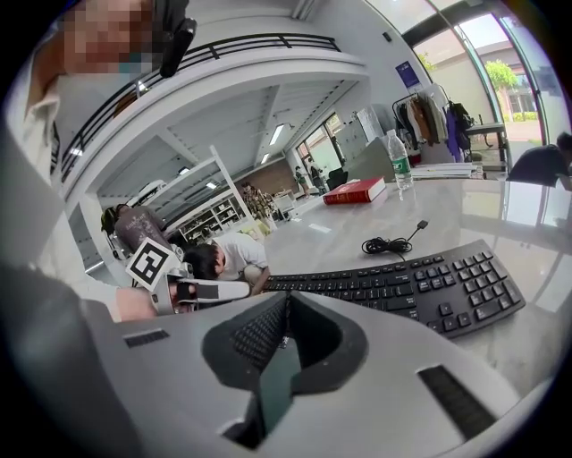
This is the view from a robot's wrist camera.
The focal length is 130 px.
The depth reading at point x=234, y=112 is 2.06 m.
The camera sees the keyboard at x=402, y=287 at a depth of 0.15 m.
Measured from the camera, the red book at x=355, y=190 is 0.55 m away.
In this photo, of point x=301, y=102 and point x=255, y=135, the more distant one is point x=255, y=135.
